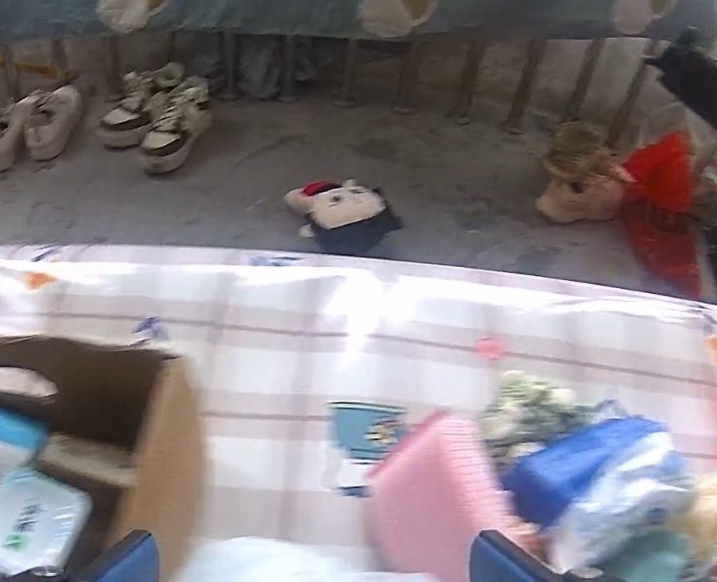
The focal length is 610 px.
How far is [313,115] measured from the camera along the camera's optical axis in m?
1.49

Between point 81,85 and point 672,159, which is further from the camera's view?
point 81,85

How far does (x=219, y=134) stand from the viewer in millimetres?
1409

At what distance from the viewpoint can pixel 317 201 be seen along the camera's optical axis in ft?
3.69

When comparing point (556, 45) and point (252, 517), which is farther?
point (556, 45)

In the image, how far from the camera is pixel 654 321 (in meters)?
0.53

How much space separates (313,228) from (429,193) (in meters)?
0.34

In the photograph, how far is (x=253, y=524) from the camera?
0.36 metres

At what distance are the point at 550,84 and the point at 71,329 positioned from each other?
1.42 m

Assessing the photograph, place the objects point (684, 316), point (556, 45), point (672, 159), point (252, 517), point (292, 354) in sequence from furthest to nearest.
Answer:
1. point (556, 45)
2. point (672, 159)
3. point (684, 316)
4. point (292, 354)
5. point (252, 517)

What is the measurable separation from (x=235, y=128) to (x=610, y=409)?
120.7cm

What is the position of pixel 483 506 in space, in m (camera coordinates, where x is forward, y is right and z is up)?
(0.302, 0.068, -0.112)

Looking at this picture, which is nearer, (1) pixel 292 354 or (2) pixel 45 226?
(1) pixel 292 354

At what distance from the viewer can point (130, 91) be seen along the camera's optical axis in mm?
1359

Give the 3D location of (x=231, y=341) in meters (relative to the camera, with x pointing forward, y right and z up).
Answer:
(0.456, -0.097, -0.038)

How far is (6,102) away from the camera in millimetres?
1471

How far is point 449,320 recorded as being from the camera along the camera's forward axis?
491 millimetres

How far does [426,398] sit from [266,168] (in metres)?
0.99

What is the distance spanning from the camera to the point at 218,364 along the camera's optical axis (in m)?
0.44

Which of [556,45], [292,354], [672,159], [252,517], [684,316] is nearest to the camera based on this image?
[252,517]

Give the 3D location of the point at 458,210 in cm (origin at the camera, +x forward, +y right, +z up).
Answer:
(130.1, 21.6, 17.8)

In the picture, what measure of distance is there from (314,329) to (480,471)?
19.6 centimetres

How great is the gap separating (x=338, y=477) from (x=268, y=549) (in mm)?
121
